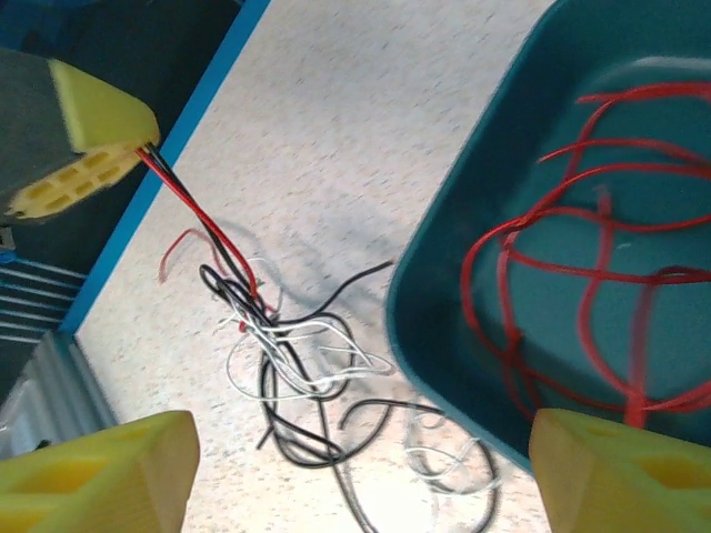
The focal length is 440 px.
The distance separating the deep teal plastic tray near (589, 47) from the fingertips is 26.3 cm.
